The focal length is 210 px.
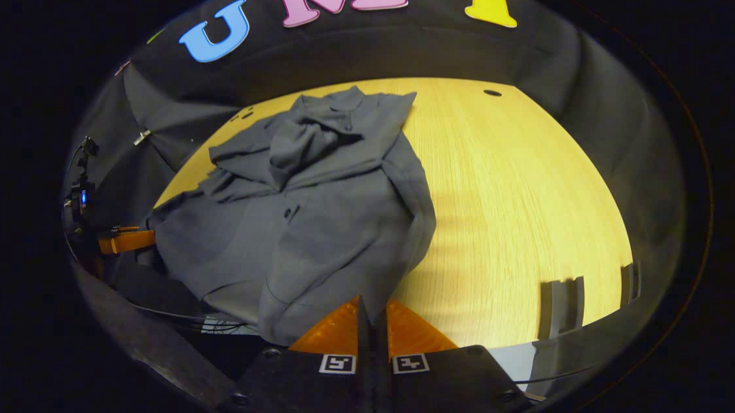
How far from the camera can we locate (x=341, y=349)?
77 millimetres

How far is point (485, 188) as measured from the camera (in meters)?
0.240

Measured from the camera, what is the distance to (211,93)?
56.7 cm

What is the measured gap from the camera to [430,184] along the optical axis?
0.261 meters

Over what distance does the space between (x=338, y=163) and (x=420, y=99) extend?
13.00 inches

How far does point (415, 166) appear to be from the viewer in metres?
0.276

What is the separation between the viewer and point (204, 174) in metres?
0.408

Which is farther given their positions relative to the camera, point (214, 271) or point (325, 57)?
point (325, 57)

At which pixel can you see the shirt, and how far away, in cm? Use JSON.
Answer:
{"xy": [314, 212], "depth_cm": 25.0}

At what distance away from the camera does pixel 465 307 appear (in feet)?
0.513

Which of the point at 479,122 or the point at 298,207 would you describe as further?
the point at 479,122

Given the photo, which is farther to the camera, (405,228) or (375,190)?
(375,190)

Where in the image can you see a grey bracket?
(561, 306)

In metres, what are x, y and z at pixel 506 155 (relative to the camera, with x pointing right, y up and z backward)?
(0.221, 0.093, -0.271)

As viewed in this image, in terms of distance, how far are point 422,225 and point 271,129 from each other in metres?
0.477

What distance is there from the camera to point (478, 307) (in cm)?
15.3

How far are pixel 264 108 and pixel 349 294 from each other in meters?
0.783

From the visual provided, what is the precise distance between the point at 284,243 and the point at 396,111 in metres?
0.309

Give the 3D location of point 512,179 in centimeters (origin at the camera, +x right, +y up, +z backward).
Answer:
(20.3, 4.4, -23.9)
